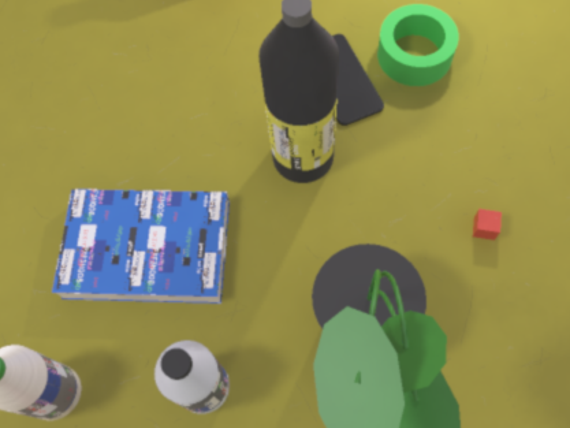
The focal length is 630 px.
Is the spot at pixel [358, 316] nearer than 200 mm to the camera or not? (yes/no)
No

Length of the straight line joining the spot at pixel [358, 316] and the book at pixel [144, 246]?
Approximately 477 mm

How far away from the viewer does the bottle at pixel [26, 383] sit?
Approximately 662 mm

